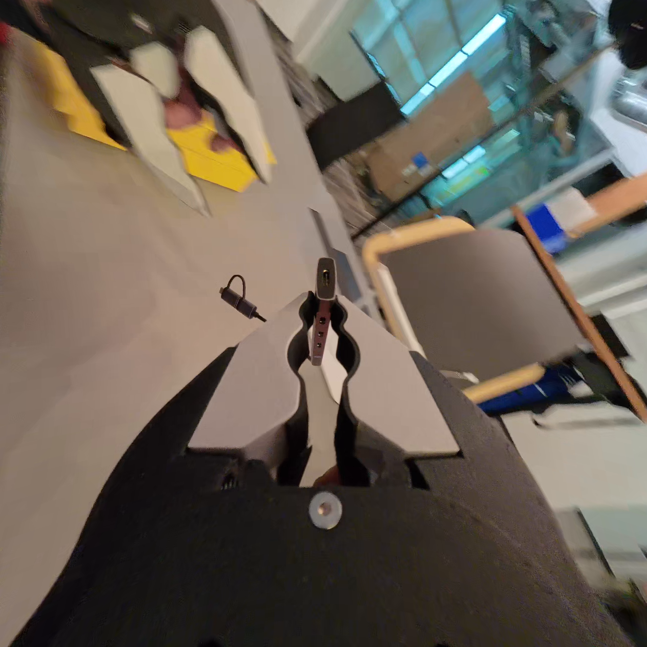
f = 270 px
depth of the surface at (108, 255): 1.1 feet
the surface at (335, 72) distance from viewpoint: 15.1 feet
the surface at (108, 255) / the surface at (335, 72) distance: 19.6 feet
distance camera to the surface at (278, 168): 2.5 feet
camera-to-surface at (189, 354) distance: 1.1 feet
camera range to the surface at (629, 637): 5.6 feet
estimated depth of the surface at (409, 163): 11.6 feet
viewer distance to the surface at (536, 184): 14.0 feet
